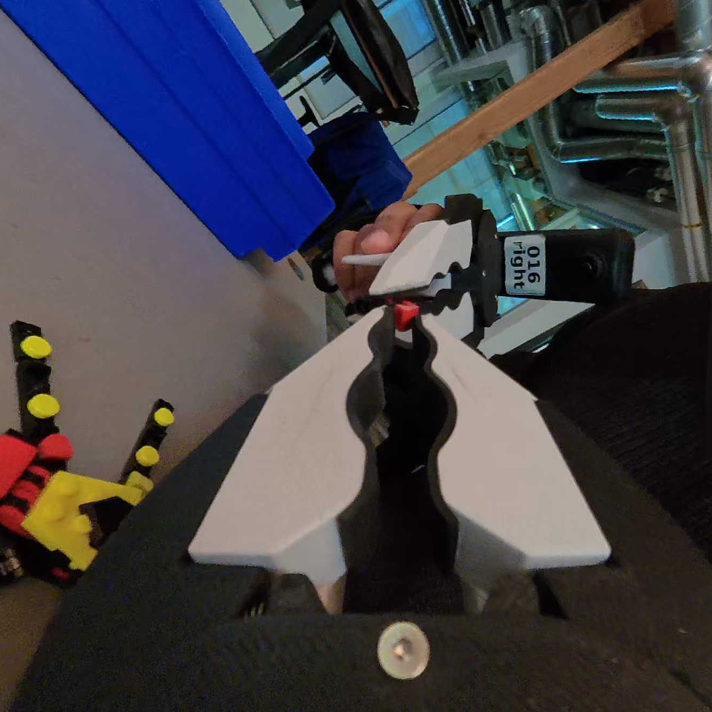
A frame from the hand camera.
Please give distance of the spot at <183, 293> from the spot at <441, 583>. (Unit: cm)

22.8 centimetres

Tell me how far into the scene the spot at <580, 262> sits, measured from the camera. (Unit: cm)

24.9 centimetres

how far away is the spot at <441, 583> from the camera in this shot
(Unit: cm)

22.2 centimetres

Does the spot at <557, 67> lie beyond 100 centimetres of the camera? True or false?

true

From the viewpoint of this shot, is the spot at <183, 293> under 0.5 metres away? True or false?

true

